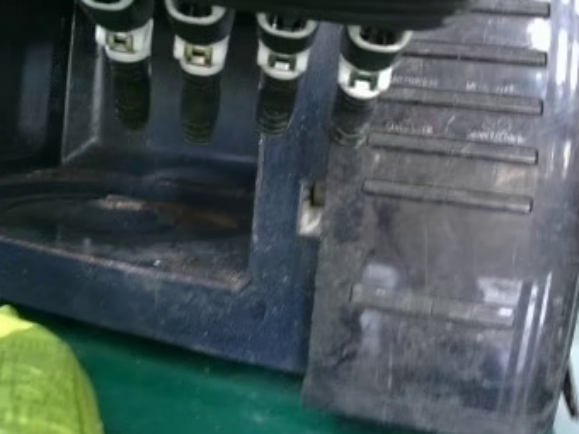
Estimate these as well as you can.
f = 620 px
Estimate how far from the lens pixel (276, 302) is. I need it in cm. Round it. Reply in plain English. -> The estimated depth of pixel (276, 302) from the camera is 29cm.
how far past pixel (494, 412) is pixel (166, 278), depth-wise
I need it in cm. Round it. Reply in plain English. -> The camera's distance to pixel (166, 278) is greater than its distance to pixel (494, 412) by 6cm.
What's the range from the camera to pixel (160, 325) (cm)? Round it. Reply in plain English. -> Pixel (160, 325) appears at a camera distance of 31cm.
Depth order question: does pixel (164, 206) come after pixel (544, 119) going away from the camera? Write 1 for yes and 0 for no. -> 1
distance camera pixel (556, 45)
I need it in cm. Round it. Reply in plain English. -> Pixel (556, 45) is at a depth of 22cm.
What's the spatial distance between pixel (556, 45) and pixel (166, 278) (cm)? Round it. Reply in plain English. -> Pixel (166, 278) lies at a distance from pixel (556, 45) of about 21cm.
